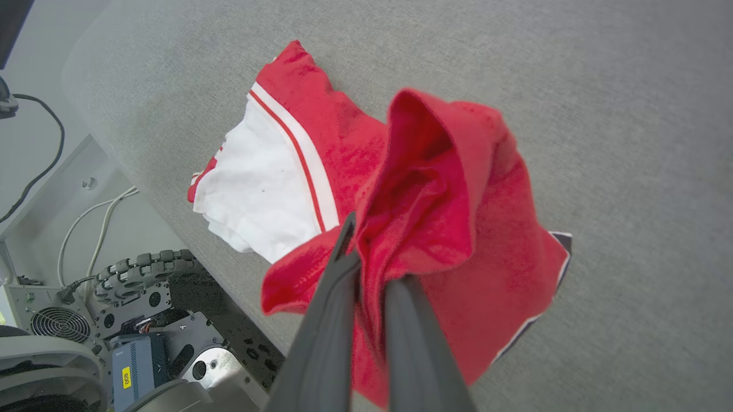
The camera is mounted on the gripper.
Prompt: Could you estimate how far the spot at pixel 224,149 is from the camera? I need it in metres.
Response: 0.254 m

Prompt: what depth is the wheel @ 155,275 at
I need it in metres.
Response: 0.477 m

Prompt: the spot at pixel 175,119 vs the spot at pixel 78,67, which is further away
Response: the spot at pixel 78,67

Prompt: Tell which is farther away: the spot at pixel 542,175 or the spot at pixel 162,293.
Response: the spot at pixel 162,293

